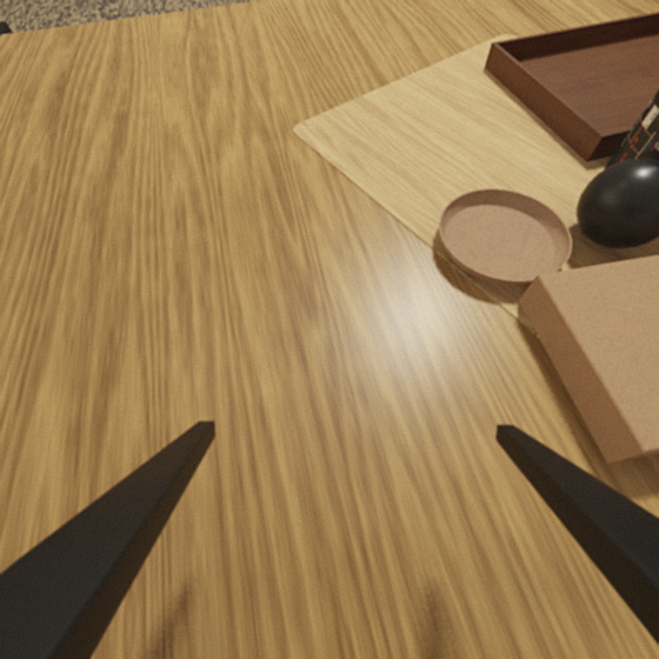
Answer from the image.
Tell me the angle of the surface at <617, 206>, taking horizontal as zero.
64 degrees
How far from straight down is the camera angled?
31 degrees
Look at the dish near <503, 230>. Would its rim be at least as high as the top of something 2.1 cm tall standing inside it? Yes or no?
no
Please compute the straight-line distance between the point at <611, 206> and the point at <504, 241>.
6.3 cm
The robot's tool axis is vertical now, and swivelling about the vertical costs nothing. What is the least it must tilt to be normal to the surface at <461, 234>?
0 degrees
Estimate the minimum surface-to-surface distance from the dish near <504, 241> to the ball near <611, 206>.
0.8 cm
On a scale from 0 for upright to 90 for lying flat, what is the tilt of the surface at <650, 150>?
0 degrees
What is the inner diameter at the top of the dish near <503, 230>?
8.6 cm
